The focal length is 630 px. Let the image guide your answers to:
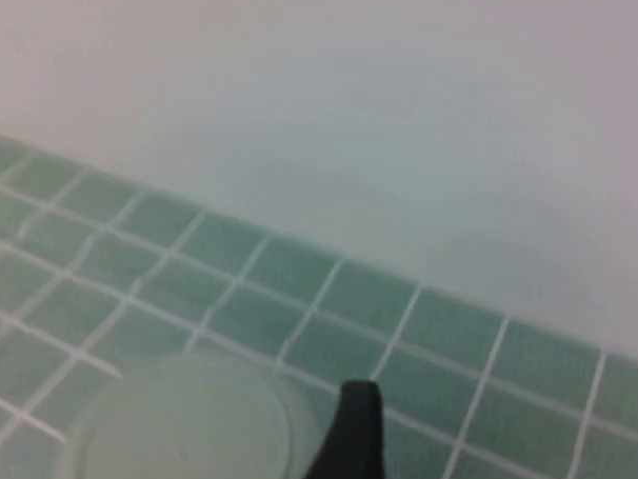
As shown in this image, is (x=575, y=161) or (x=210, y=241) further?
(x=210, y=241)

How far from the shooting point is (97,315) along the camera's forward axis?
37.5cm

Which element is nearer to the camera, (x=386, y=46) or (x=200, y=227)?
(x=386, y=46)

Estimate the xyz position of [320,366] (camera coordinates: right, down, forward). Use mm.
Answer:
(1, 67, 332)

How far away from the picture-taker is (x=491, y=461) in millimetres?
291

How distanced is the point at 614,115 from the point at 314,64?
0.432ft

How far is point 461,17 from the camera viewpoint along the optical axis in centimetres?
25.4

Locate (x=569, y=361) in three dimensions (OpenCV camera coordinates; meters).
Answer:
(0.128, 0.063, 0.329)

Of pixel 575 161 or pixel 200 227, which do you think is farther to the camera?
pixel 200 227

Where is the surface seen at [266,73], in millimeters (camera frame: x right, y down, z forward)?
(-26, -84, 323)

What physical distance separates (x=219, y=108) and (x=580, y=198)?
0.19m

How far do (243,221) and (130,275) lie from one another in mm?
80

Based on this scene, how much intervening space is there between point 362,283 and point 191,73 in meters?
0.15

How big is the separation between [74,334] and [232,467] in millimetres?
132

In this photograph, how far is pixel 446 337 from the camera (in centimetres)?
34.0

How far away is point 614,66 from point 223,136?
0.21m

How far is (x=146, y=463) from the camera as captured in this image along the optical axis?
302 mm

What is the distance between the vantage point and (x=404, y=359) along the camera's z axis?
33.1cm

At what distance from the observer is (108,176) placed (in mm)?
463

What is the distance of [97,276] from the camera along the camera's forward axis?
0.40m

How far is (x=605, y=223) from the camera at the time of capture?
0.28 meters
